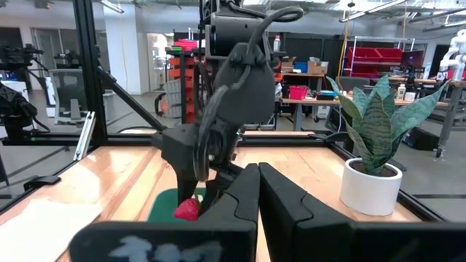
Is the potted plant at pixel [382, 123] out of reach for the gripper fingertips if they can only go 200 mm in a straight line?
Yes.
If I nudge the gripper to the left, will it move away from the red strawberry at pixel [186, 212]?
No.
To move toward the red strawberry at pixel [186, 212], should the gripper go up or down in the image?
Down.
